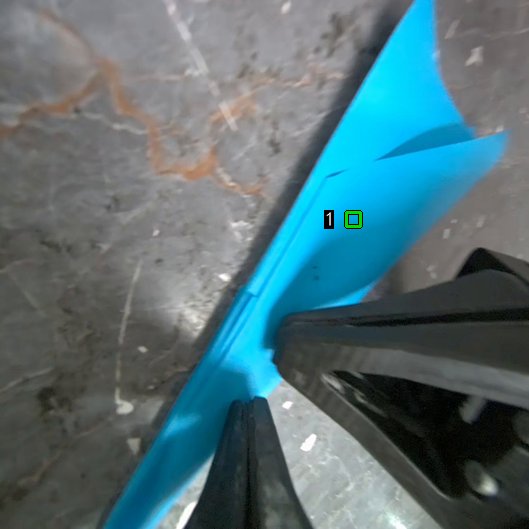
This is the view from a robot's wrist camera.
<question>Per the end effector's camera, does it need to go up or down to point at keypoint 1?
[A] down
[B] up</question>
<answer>B</answer>
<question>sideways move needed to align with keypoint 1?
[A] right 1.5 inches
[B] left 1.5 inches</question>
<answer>A</answer>
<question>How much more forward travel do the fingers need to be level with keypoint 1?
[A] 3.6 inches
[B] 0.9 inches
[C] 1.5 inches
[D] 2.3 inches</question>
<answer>C</answer>
